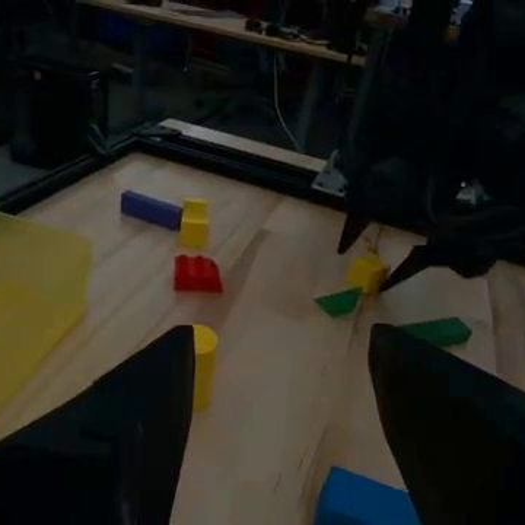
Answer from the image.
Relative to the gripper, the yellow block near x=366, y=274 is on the right.
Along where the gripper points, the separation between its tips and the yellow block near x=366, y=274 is 0.358 m.
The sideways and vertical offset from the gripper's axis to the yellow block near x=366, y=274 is 0.116 m right and 0.118 m down.
